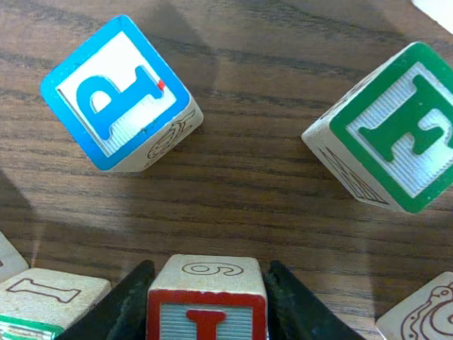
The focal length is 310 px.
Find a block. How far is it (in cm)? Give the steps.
Pixel: (117, 97)
Edge pixels: (74, 137), (165, 64)
Size in pixels = sqrt((165 - 74)^2 + (137 - 64)^2) = 117 px
Physical size: about 2.9 cm
Depth = focal length * physical size / size in pixels = 310 * 2.9 / 117 = 7.7 cm
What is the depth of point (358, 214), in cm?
10.0
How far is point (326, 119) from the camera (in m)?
0.078
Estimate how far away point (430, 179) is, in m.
0.070
